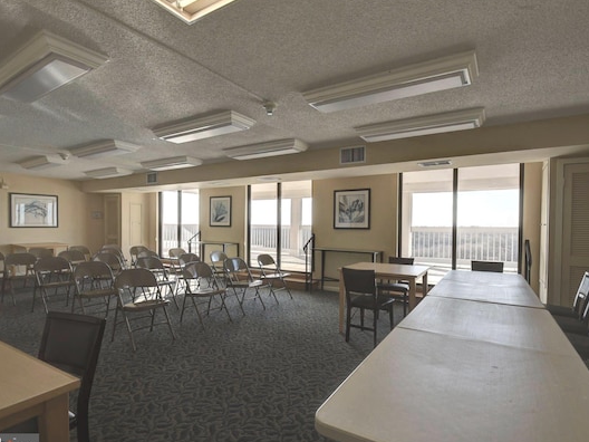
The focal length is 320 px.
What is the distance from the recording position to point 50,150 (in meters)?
5.65

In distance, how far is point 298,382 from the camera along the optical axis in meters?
2.72

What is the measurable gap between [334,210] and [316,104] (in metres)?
3.95

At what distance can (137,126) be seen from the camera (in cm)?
410

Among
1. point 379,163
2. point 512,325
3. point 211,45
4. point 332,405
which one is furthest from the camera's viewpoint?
point 379,163

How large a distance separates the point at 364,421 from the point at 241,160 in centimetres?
539

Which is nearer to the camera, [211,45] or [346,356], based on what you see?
[211,45]

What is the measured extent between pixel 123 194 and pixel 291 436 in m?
8.97

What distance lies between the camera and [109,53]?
2.31 metres

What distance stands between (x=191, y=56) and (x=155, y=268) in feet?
13.9

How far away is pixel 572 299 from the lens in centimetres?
357

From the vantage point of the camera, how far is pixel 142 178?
7.72 m

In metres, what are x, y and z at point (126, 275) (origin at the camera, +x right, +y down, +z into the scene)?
(-1.93, 0.63, 3.87)

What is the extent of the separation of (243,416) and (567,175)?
4.27 metres

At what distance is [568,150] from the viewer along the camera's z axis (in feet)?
10.8

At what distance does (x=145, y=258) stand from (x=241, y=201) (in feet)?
9.58

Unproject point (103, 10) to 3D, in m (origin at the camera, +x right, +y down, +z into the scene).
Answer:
(-1.04, -1.16, 1.85)

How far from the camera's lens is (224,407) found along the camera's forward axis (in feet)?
7.81

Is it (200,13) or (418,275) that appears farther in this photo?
(418,275)

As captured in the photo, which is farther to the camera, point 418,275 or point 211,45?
point 418,275

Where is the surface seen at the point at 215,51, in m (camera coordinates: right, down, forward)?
(-0.53, -1.15, 2.22)

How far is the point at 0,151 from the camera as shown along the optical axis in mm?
5704

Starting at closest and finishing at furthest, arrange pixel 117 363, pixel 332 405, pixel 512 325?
1. pixel 332 405
2. pixel 512 325
3. pixel 117 363
